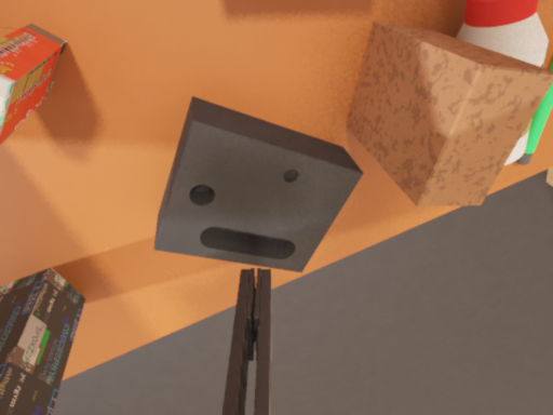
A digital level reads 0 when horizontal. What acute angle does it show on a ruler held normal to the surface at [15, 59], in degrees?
0 degrees
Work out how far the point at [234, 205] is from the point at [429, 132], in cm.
10 cm
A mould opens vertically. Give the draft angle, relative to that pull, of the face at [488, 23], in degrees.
37 degrees
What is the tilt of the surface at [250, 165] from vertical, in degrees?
90 degrees
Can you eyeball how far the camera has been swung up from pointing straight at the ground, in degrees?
39 degrees
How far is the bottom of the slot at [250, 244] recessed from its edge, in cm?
2 cm
